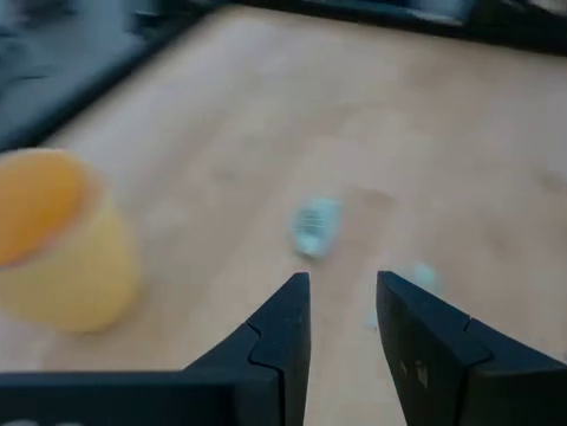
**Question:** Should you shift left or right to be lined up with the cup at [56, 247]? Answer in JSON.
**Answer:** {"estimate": "left"}

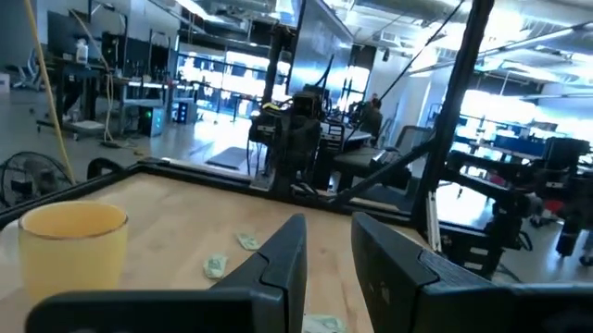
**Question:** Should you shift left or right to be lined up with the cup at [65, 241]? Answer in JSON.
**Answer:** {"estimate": "left"}

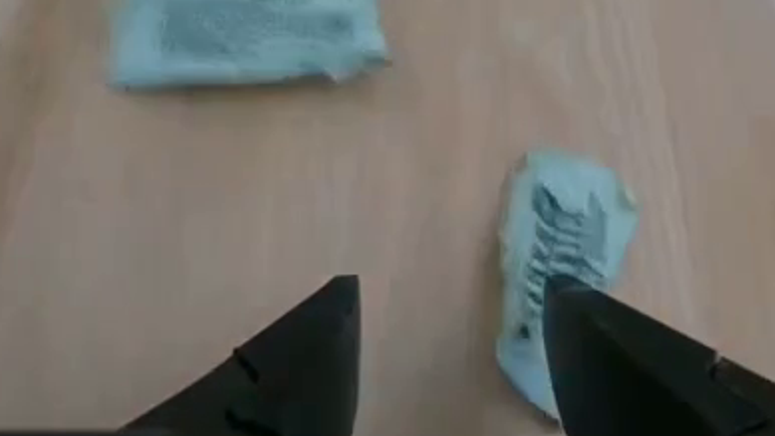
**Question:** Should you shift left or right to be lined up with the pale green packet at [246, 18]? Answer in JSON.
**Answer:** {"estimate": "left"}

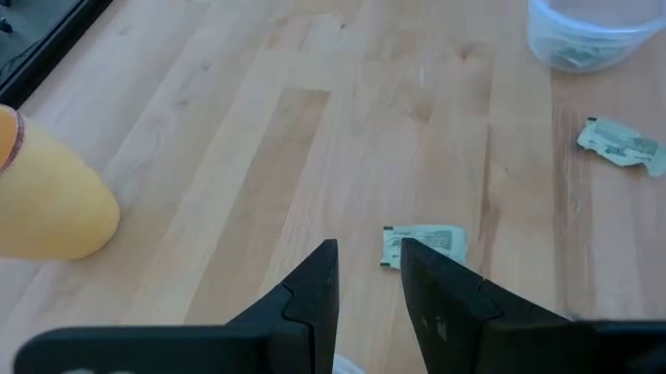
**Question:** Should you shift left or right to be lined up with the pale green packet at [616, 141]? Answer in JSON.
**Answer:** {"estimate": "right"}

